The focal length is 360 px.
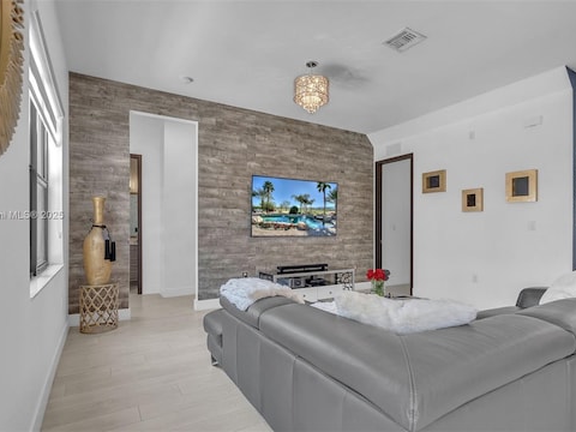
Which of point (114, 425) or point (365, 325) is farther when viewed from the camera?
point (114, 425)

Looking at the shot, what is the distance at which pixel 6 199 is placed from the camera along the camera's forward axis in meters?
1.46

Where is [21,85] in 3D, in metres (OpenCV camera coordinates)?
(-1.05, -0.51, 1.43)

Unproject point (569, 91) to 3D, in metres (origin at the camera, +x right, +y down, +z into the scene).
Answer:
(3.15, -1.39, 3.97)

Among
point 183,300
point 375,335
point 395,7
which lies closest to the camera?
point 375,335

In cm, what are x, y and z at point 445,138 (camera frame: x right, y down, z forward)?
(241, -118, 543)

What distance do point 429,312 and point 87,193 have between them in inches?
160

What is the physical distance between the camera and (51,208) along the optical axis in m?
3.34

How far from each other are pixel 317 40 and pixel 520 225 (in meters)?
3.34

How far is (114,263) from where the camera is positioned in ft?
14.5

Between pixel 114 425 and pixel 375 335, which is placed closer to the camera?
pixel 375 335

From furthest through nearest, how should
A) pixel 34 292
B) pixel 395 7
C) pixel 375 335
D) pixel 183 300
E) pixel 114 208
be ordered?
pixel 183 300 → pixel 114 208 → pixel 395 7 → pixel 34 292 → pixel 375 335

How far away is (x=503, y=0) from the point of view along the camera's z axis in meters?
2.75

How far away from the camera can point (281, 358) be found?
1.68 meters

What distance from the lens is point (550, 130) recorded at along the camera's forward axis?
417 centimetres

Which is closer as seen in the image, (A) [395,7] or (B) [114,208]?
(A) [395,7]

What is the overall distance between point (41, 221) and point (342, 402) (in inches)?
115

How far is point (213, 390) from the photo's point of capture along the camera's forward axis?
8.31 ft

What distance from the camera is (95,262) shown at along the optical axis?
3.90m

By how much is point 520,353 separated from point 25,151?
7.82 feet

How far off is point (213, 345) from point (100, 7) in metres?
2.84

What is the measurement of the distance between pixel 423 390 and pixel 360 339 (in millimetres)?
295

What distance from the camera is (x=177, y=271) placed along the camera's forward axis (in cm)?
603
